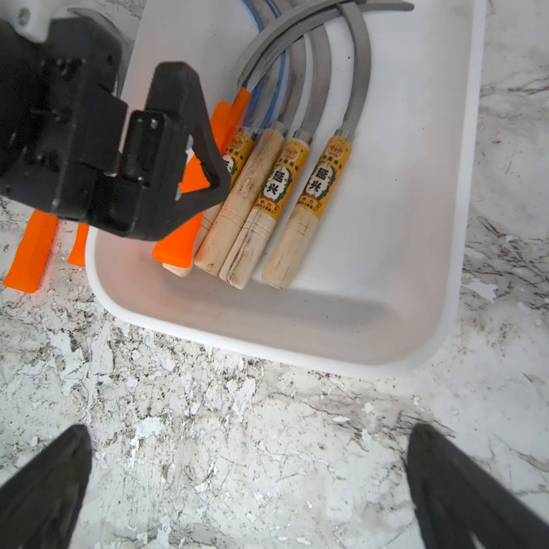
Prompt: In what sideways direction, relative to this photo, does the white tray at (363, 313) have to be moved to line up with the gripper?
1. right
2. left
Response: 2

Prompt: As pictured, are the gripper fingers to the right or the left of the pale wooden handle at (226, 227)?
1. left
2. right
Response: 2

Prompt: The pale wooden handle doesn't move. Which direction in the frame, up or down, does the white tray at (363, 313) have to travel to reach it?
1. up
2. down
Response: 1

